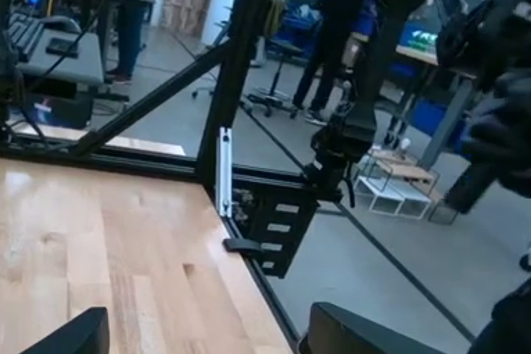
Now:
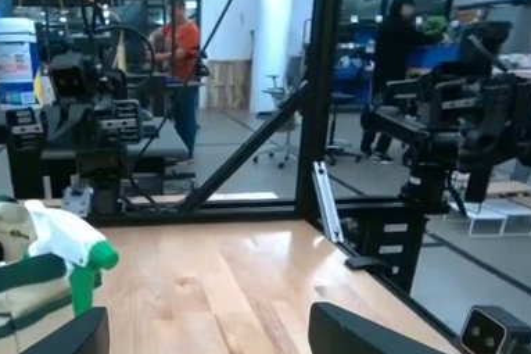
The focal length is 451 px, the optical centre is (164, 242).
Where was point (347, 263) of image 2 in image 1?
[224, 242]
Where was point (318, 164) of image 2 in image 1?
[224, 130]
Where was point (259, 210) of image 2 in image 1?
[156, 166]
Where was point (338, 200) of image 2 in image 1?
[239, 170]
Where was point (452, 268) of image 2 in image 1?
[348, 239]
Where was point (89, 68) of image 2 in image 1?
out of view
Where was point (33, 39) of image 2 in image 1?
out of view
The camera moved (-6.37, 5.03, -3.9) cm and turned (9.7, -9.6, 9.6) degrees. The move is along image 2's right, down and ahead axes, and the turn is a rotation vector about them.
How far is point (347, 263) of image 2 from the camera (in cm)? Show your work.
Same point in image 1: (224, 242)
Lens distortion: small
Without the rotation = (224, 242) rotated by (-9.7, 9.6, -9.6) degrees = (310, 303)
Parallax in y = 303 − 263 = 40 px
Pixels from centre = 303 − 242 = 61 px
Depth = (focal length × move down − pixels from centre × move ahead) / parallax = (451 × 5.03 − 61 × (-3.9)) / 40 = (2268.53 − (-237.9)) / 40 = 2506.43 / 40 = 62.7 cm
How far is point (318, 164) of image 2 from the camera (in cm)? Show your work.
Same point in image 1: (224, 130)
Lens distortion: small
Without the rotation = (224, 130) rotated by (-9.7, 9.6, -9.6) degrees = (287, 191)
Parallax in x = 287 − 318 = -31 px
Pixels from centre = 287 − 164 = 123 px
Depth = (focal length × move right − pixels from centre × move ahead) / parallax = (451 × (-6.37) − 123 × (-3.9)) / (-31) = (-2872.87 − (-479.7)) / (-31) = -2393.17 / (-31) = 77.2 cm
